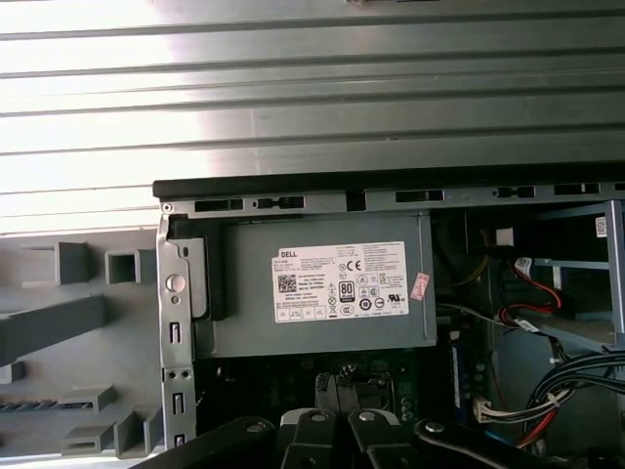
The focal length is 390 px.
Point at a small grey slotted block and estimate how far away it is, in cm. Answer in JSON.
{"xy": [70, 254], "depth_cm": 34.9}
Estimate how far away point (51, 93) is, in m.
0.381
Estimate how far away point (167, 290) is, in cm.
20.8
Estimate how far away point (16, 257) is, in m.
0.369
